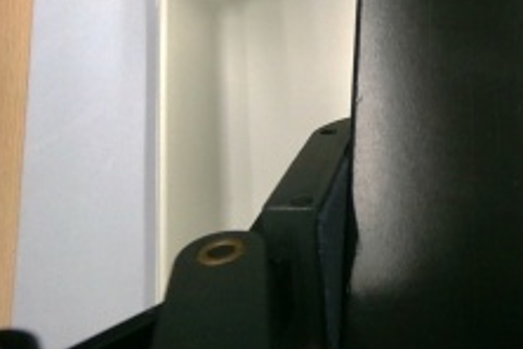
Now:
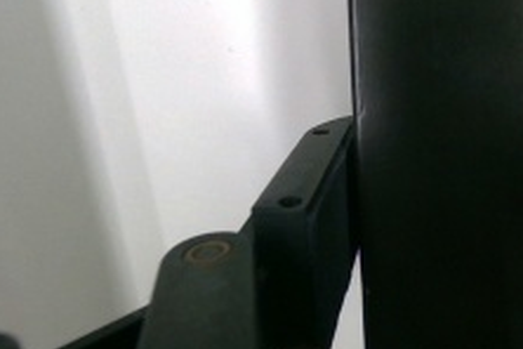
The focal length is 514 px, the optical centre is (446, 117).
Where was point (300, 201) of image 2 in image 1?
on the gripper
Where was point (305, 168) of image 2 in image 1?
on the gripper
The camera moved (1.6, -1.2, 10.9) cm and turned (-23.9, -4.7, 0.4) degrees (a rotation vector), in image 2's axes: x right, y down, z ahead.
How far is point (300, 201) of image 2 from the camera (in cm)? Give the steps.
Match in image 1: it moves with the camera, so can't triangulate
Estimated depth ≈ 7.0 cm
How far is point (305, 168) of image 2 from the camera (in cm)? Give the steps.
Match in image 1: it moves with the camera, so can't triangulate
Estimated depth ≈ 8.0 cm
